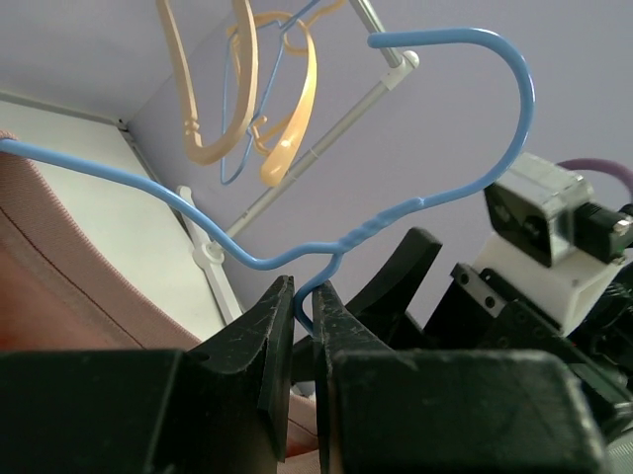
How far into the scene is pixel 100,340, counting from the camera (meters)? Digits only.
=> 0.141
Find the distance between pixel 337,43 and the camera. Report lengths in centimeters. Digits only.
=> 71.1
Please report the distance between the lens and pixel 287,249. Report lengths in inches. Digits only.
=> 31.2
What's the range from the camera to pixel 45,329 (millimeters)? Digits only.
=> 136
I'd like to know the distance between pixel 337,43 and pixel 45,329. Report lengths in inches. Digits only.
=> 28.0
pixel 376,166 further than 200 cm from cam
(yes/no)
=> No
